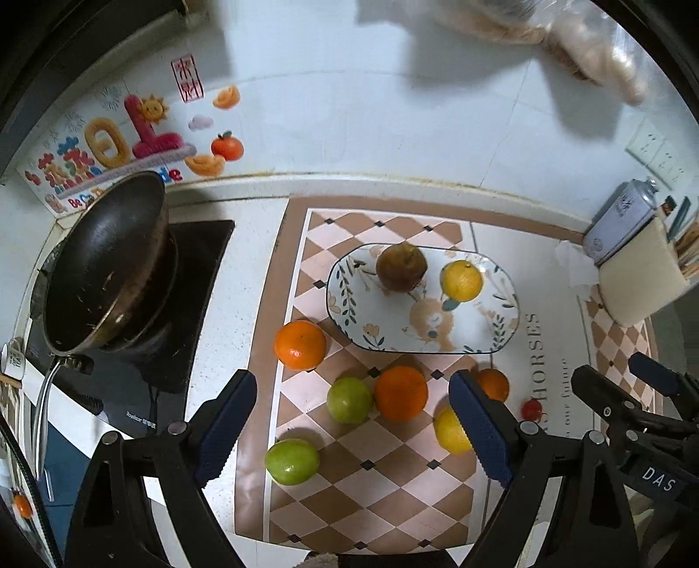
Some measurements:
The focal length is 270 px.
Relative to the camera, the brown fruit at <401, 265> sits at a depth of 32.5 cm.
To fit around the brown fruit at <401, 265>, the fingers should spread 6.5 cm.
Side to side, the width of the orange at <299, 342> is about 6.1 cm.
